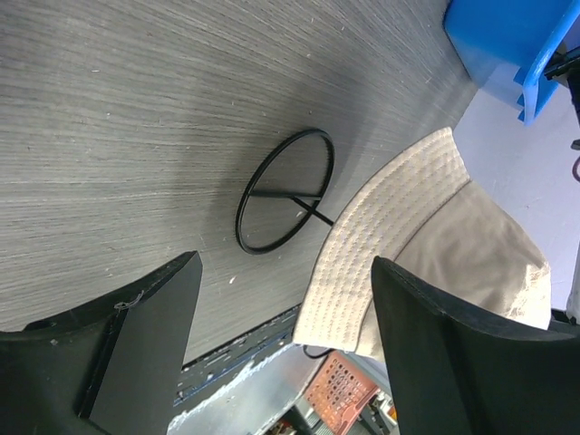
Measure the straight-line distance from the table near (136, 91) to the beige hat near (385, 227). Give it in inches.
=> 6.9
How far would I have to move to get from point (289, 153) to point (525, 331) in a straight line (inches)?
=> 10.7
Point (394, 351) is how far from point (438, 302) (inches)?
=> 1.3
